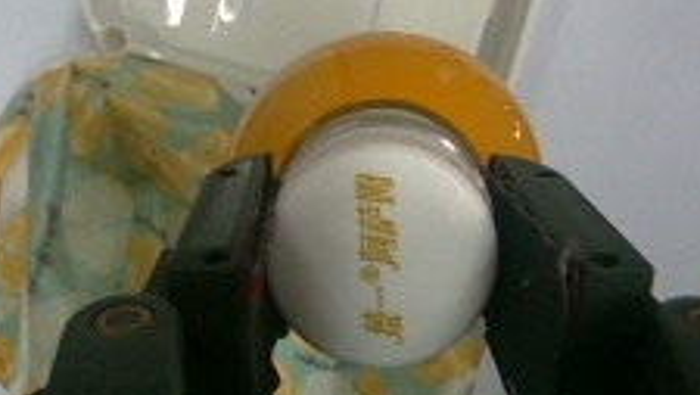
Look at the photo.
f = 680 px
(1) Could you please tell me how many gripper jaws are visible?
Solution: Two jaws
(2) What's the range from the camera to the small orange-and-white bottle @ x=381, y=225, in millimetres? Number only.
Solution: 90
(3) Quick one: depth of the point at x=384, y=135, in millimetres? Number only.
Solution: 92
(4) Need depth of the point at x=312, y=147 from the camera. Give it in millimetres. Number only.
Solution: 98
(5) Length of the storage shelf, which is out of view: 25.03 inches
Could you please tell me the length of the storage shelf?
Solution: The storage shelf is 25.03 inches long.
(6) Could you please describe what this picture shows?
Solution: A dark two-jawed gripper holds the white cap of an orange-bodied bottle seen from above, with a green and yellow patterned cloth and a white object behind it.
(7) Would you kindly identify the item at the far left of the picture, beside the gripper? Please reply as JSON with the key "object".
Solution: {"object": "patterned cloth"}
